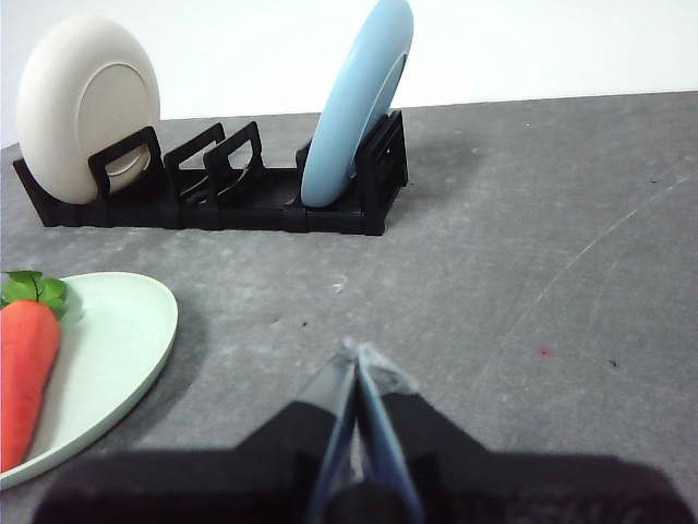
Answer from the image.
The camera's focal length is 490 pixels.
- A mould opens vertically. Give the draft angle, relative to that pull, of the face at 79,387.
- ~88 degrees.
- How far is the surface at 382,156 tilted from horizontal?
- ~80 degrees.
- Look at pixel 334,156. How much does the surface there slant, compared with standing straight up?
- ~22 degrees.
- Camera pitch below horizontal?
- ~32 degrees.
